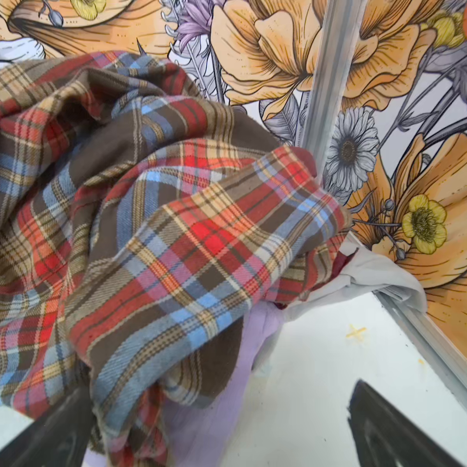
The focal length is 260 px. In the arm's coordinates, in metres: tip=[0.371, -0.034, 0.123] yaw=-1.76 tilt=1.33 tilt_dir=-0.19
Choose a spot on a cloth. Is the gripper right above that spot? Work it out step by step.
Cloth: at (120, 276)
Where the gripper would land: below the image
Gap right in the image: about -0.044 m
Gap up in the image: about 0.043 m
Image right, in the arm's axes = (cos(yaw), sin(yaw)) = (cos(-1.76), sin(-1.76)) = (-0.188, -0.982)
Image up, in the arm's axes = (-sin(yaw), cos(yaw)) = (0.982, -0.188)
Move = gap right * image right + gap up * image up = -0.044 * (-0.188, -0.982) + 0.043 * (0.982, -0.188) = (0.050, 0.035) m
New position = tip + move = (0.371, -0.034) + (0.050, 0.035) = (0.421, 0.001) m
Distance to move = sqrt(0.050^2 + 0.035^2) = 0.061 m
Lined up (within 0.02 m)? 0.061 >= 0.02, so no
